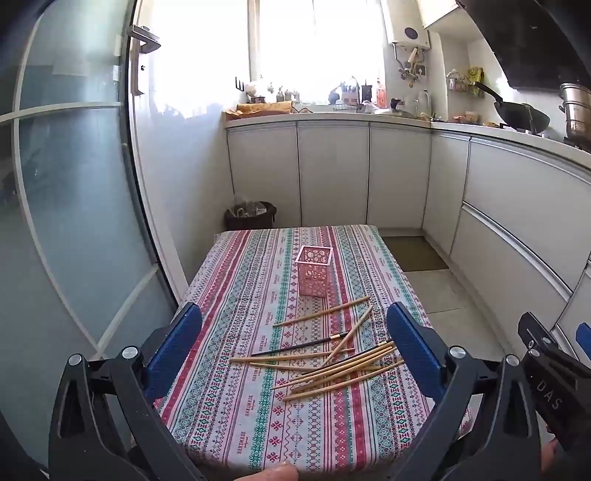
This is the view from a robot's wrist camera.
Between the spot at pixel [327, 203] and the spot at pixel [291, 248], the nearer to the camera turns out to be the spot at pixel [291, 248].
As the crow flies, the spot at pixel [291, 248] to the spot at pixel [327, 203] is 86.3 cm.
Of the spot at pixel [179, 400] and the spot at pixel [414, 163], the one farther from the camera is the spot at pixel [414, 163].
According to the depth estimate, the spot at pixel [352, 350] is 35.4 cm from the camera.
